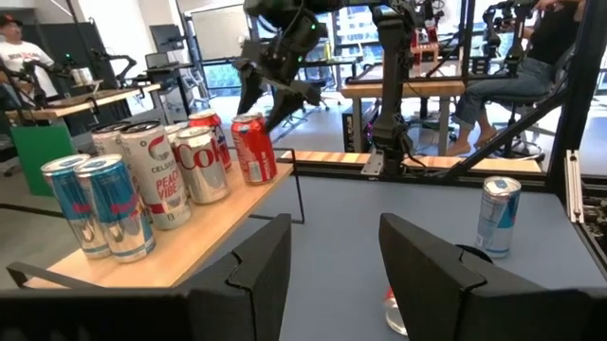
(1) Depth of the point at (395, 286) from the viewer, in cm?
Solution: 9
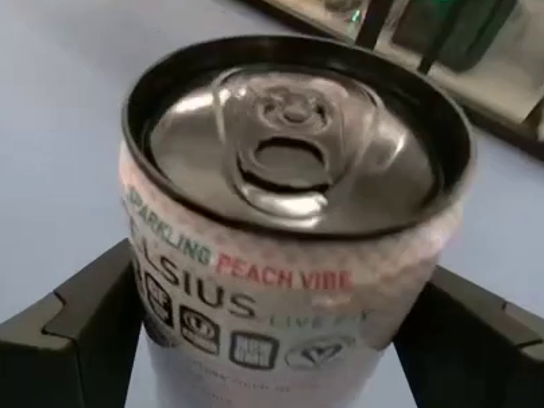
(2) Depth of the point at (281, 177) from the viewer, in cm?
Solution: 7
